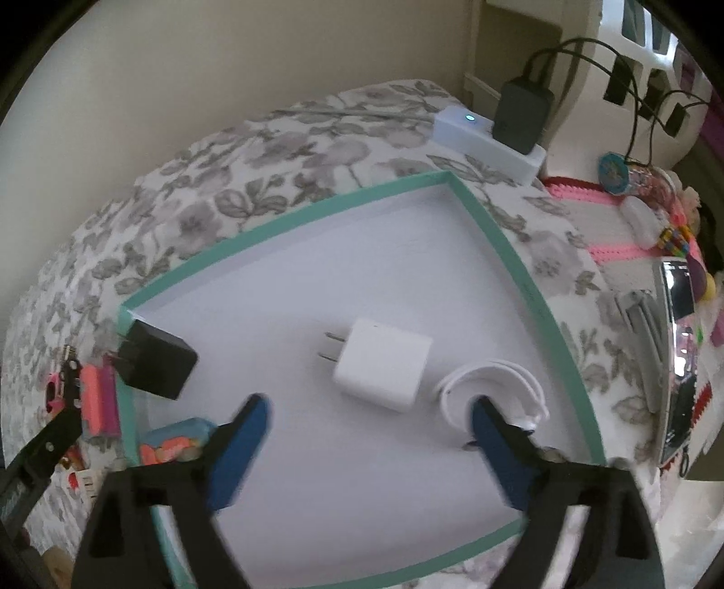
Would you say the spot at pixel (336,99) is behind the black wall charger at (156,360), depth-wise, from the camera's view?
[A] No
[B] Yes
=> B
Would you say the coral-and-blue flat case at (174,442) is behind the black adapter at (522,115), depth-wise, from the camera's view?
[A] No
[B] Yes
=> A
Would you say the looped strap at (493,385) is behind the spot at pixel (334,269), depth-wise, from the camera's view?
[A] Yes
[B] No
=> B
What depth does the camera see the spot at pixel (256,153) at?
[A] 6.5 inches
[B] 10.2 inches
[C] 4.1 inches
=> B
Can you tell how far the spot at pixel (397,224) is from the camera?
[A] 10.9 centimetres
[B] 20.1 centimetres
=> B
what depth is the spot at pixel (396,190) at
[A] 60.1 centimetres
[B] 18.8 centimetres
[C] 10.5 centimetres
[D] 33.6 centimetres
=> B
